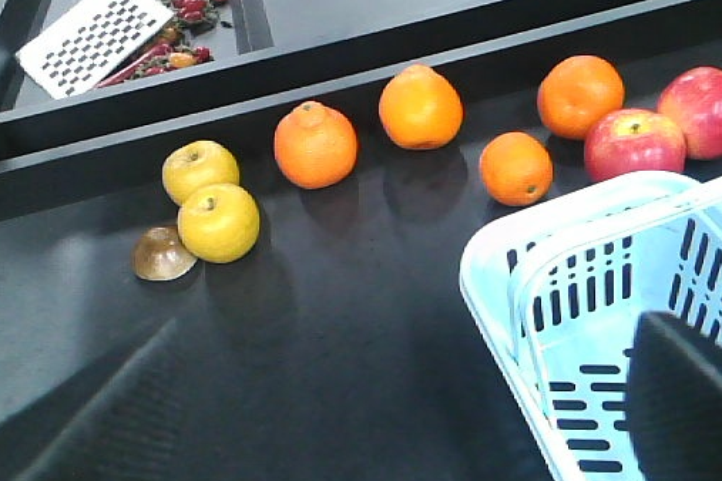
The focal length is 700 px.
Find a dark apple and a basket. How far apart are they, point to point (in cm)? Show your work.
Dark apple: pixel (632, 138), depth ≈ 66.2 cm
Basket: pixel (541, 276), depth ≈ 38.1 cm
Difference in the image plane ≈ 16.7 cm
Depth difference = 66.2 − 38.1 = 28.1 cm
Straight-line distance = √(difference in the image plane² + depth difference²) = √(16.7² + 28.1²) = 32.7 cm
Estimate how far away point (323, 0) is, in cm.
110.4
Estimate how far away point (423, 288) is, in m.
0.67
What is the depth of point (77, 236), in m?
0.80
